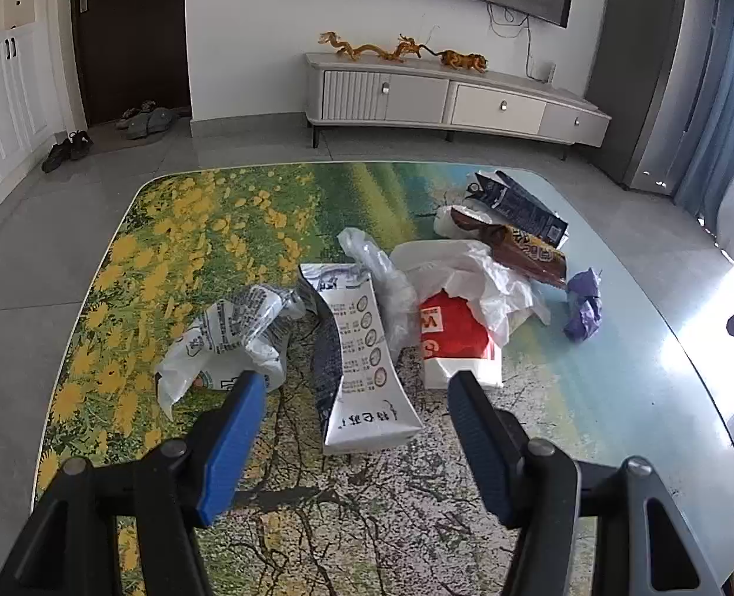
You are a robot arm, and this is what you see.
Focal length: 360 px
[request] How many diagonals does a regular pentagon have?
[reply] A regular pentagon has five diagonals.
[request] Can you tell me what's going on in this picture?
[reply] A gripper with two dark fingers faces a table with a flowery printed surface, where empty packaging and crumpled wrappers are scattered, with a low cabinet against the wall behind.
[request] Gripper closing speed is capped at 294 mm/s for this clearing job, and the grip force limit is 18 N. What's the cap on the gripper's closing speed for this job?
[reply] 294 mm/s
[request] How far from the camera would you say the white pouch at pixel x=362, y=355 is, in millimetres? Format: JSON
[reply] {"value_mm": 205}
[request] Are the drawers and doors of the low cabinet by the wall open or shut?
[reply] All shut
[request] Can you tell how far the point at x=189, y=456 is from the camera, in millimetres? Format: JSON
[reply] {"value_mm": 70}
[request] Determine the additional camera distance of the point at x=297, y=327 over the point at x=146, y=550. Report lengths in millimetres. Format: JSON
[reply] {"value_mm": 218}
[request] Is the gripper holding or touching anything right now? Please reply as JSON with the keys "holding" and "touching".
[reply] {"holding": null, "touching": null}
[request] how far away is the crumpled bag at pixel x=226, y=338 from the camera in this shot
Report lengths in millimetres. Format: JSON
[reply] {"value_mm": 205}
